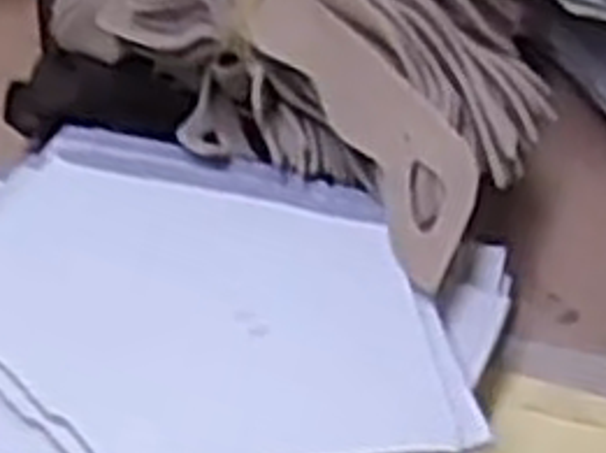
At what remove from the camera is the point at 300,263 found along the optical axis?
1.253ft

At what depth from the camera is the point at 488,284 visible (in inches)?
15.90

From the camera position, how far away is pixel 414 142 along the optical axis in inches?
15.10

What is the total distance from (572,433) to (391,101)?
0.104 meters

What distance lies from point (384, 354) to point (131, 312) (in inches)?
2.49

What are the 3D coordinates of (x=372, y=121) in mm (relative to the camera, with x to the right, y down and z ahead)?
(18, -27, 386)

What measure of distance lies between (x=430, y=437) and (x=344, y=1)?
120 mm

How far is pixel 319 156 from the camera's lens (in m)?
0.404

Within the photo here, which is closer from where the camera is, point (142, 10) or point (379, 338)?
point (379, 338)

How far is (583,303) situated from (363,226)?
83 mm

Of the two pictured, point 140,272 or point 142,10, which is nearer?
point 140,272

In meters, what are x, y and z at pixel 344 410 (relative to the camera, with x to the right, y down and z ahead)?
(0.010, 0.044, 0.353)

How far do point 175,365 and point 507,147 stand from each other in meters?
0.108

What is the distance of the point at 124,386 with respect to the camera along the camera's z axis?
1.147 ft

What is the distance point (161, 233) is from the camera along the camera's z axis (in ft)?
1.248

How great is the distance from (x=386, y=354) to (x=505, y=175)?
0.199 feet

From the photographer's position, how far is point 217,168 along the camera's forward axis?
398 millimetres

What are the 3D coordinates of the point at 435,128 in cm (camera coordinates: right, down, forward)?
(3.3, -2.5, 38.2)

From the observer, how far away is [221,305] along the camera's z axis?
1.210ft

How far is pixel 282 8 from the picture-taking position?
393 millimetres
